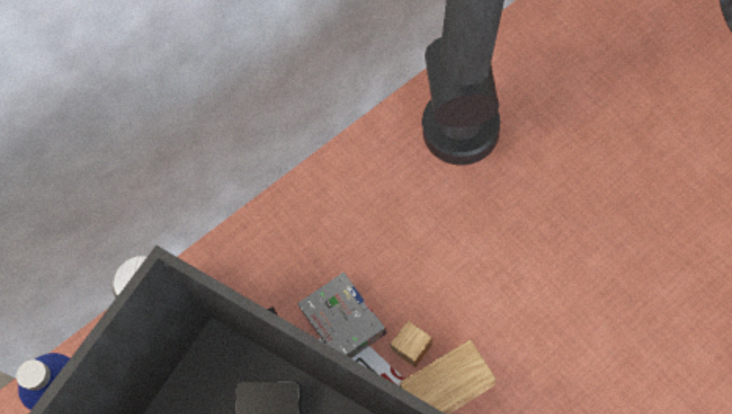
Operator: What is the depth value of the block at x=452, y=378?
[A] 105.9 centimeters
[B] 174.8 centimeters
[C] 476.4 centimeters
[D] 288.6 centimeters
Robot: A
Operator: Of the spot at pixel x=46, y=411 and the spot at pixel x=723, y=239, which sits deeper in the scene?
[A] the spot at pixel x=723, y=239
[B] the spot at pixel x=46, y=411
Robot: A
Operator: Compared to the spot at pixel x=146, y=289, how much farther from the lens is the box at x=342, y=317?
[A] 14.5 centimeters
[B] 3.5 centimeters
[C] 29.7 centimeters
[D] 7.1 centimeters
Robot: A
Operator: What's the camera's distance to the spot at pixel x=264, y=411?
[A] 63.1 centimeters
[B] 21.8 centimeters
[C] 107.3 centimeters
[D] 37.1 centimeters
Robot: C
Operator: Please determine whether the spot at pixel x=86, y=308 is closer to the camera than the spot at pixel x=209, y=411.
[A] Yes
[B] No
Robot: B
